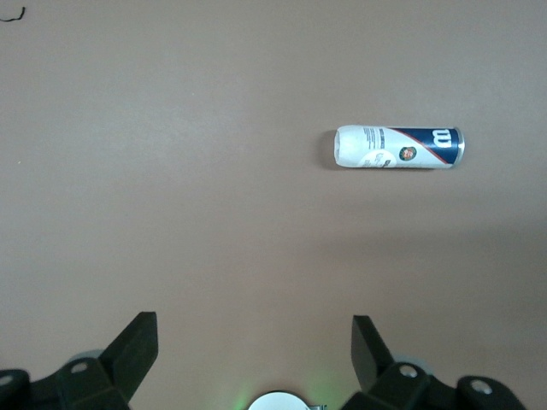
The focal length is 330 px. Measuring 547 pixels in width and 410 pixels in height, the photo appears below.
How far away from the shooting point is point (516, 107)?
2.073 feet

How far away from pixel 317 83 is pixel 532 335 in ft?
2.27

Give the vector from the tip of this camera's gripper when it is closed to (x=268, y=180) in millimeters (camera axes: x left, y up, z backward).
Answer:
(4, 117, -484)

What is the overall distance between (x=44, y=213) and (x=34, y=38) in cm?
32.8

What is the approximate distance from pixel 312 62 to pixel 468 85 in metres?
0.30

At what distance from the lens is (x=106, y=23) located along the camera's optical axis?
23.82 inches

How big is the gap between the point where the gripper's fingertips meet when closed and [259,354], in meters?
0.59

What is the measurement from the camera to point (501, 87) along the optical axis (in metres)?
0.63

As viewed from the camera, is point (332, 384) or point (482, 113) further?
point (332, 384)

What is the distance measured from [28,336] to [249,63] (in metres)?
0.72

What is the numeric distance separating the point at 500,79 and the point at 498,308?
1.519 ft

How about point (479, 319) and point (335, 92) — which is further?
point (479, 319)

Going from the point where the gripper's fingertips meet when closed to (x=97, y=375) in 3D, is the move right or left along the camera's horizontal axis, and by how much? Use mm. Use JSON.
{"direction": "left", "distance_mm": 47}

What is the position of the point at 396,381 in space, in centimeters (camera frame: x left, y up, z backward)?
(-3.6, -5.3, -10.0)

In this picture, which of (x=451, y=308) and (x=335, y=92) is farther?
(x=451, y=308)

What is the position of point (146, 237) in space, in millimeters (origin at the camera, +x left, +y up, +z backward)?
(260, -59, -663)

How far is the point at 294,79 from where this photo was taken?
0.62 m

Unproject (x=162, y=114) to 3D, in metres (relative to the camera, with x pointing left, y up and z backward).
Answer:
(0.216, 0.179, -0.629)

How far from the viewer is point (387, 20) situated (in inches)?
23.94

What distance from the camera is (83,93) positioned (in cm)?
62.2

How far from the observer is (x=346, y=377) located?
70.9 centimetres

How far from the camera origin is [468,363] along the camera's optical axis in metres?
0.71

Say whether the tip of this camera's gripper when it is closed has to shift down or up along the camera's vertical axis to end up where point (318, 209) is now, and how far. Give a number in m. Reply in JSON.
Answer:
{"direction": "up", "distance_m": 0.060}

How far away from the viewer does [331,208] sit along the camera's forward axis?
657 millimetres

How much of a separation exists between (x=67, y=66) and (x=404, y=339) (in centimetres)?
86.1
